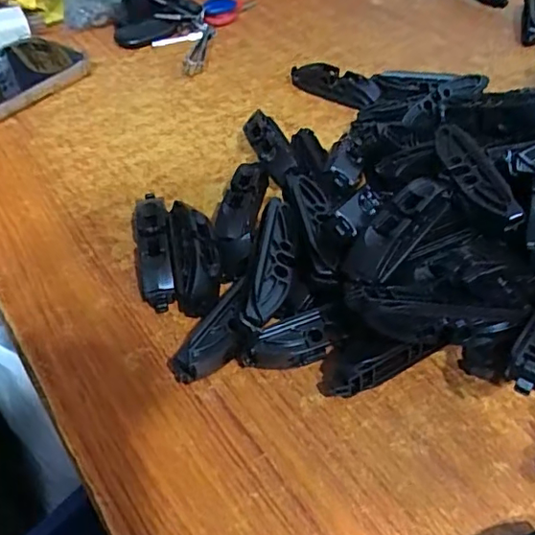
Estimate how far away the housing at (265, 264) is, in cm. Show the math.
Edges: (281, 200), (254, 330)
Real size ≈ 6.2 cm
Size in the image = √((281 - 254)² + (330 - 200)²) = 133 px
Focal length ≈ 560 px
Depth = focal length · real size / size in the image = 560 · 6.2 / 133 = 26.1 cm
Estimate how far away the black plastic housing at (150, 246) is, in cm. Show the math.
Edges: (147, 193), (159, 312)
Real size ≈ 6.5 cm
Size in the image = √((159 - 147)² + (312 - 193)²) = 120 px
Depth = focal length · real size / size in the image = 560 · 6.5 / 120 = 30.3 cm
